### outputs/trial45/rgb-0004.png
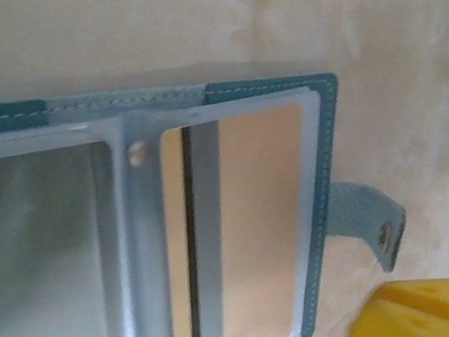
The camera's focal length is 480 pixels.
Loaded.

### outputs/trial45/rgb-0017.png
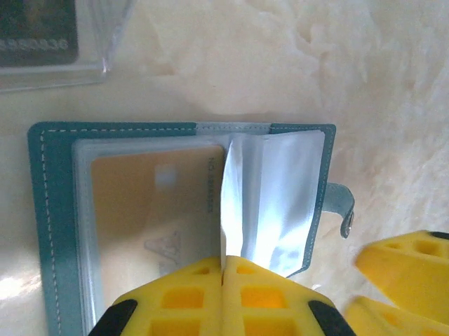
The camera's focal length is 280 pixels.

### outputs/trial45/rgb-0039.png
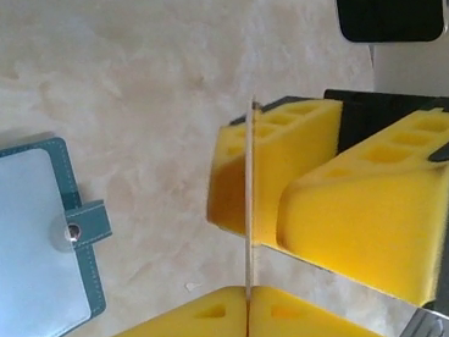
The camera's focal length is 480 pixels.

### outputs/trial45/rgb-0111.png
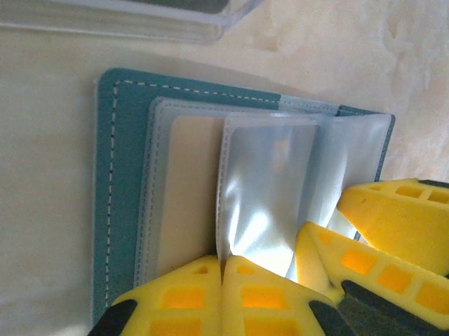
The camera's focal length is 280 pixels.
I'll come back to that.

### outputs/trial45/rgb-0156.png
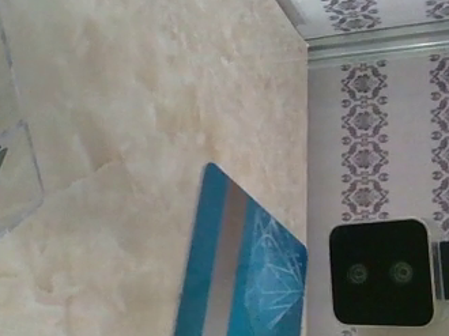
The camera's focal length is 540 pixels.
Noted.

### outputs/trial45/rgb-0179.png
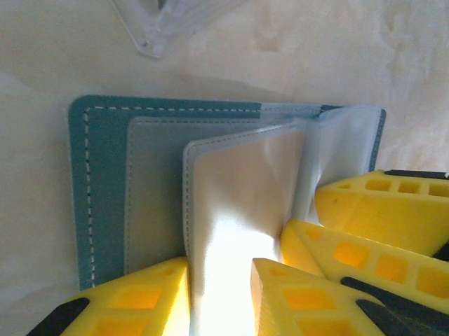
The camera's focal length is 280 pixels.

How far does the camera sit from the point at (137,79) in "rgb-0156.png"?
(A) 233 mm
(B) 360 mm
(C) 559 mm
(B)

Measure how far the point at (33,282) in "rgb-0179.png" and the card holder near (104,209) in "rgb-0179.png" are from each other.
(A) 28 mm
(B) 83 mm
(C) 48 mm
(A)

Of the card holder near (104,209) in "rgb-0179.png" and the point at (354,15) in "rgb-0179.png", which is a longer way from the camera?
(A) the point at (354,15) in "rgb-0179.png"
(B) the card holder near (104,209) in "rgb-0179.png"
(A)

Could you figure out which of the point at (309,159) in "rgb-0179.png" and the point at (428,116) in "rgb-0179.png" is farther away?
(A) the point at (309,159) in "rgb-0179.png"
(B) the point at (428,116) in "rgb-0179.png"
(B)

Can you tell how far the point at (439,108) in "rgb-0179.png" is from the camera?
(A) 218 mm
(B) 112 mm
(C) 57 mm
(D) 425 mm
(A)

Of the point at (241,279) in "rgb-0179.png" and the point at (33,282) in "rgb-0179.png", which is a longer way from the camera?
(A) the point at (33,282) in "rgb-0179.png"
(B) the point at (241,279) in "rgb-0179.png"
(B)

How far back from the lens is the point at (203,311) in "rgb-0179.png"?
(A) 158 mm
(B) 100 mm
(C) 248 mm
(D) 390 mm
(B)

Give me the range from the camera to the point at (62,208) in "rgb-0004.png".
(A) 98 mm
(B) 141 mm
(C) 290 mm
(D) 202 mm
(A)

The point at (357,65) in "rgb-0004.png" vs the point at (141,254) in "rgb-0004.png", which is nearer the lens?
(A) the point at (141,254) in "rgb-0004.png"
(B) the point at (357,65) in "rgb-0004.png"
(A)

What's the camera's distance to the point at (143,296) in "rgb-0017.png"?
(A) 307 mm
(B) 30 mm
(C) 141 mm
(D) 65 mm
(D)

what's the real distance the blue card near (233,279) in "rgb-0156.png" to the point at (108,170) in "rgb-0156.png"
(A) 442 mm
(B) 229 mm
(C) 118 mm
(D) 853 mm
(B)

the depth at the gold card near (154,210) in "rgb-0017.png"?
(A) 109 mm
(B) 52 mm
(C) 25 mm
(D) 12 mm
(A)

